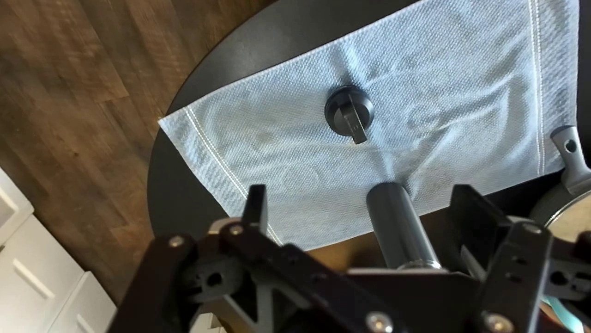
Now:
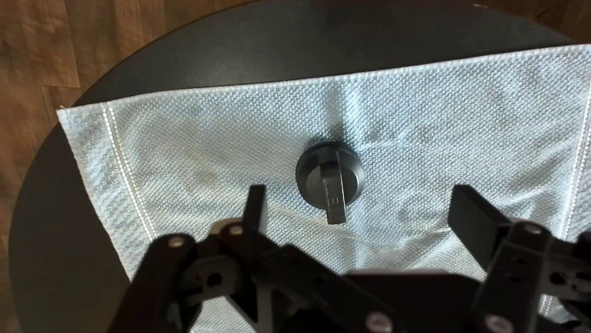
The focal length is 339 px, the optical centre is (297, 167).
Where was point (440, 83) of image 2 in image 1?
[411, 22]
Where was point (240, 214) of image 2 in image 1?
[295, 156]
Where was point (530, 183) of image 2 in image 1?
[501, 73]
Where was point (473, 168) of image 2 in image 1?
[454, 75]
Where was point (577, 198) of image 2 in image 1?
[542, 73]
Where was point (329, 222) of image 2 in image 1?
[356, 143]
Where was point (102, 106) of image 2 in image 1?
[185, 109]
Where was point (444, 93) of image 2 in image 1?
[416, 27]
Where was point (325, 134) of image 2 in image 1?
[338, 83]
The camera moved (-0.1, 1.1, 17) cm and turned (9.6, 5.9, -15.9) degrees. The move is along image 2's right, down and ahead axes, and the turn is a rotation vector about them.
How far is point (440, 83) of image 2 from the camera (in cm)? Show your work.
Same point in image 1: (411, 22)
Lens distortion: small
Corrected for the turn = (411, 22) rotated by (-9.6, -5.9, 15.9) degrees = (394, 117)
Parallax in x = 394 - 440 = -46 px
Pixels from centre = 394 - 297 = 97 px
Depth = (focal length * move right - pixels from centre * move ahead) / parallax = (339 * (-0.1) - 97 * 17) / (-46) = (-33.9 - 1649) / (-46) = -1682.9 / (-46) = 36.6 cm
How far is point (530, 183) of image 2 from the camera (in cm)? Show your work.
Same point in image 1: (501, 73)
Lens distortion: small
Corrected for the turn = (501, 73) rotated by (-9.6, -5.9, 15.9) degrees = (462, 185)
Parallax in x = 462 - 530 = -68 px
Pixels from centre = 462 - 297 = 165 px
Depth = (focal length * move right - pixels from centre * move ahead) / parallax = (339 * (-0.1) - 165 * 17) / (-68) = (-33.9 - 2805) / (-68) = -2838.9 / (-68) = 41.7 cm
